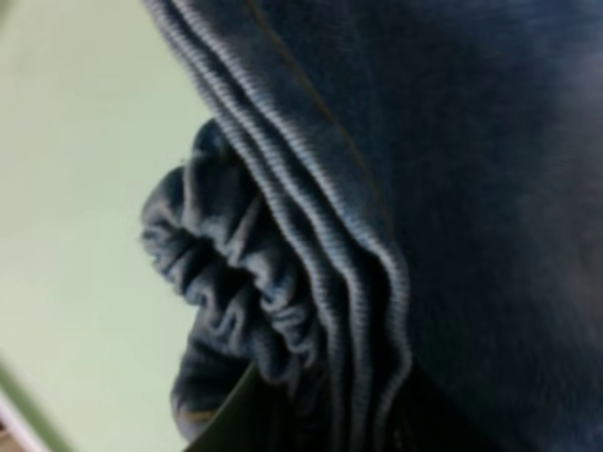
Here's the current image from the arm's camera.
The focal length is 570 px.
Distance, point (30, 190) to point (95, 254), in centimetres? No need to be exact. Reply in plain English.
Point (30, 190) and point (95, 254) are 5 centimetres apart.

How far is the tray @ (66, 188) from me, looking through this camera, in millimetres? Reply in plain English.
The tray @ (66, 188) has a depth from the camera of 266 millimetres.

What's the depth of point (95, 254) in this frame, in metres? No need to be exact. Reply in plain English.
In camera coordinates, point (95, 254) has a depth of 0.27 metres.

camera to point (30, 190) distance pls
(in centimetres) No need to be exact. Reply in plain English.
Along the camera's viewing axis, point (30, 190) is 28 centimetres out.

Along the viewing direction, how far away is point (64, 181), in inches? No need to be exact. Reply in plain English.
From the viewpoint of this photo, point (64, 181) is 10 inches away.

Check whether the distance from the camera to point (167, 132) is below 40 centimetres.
yes

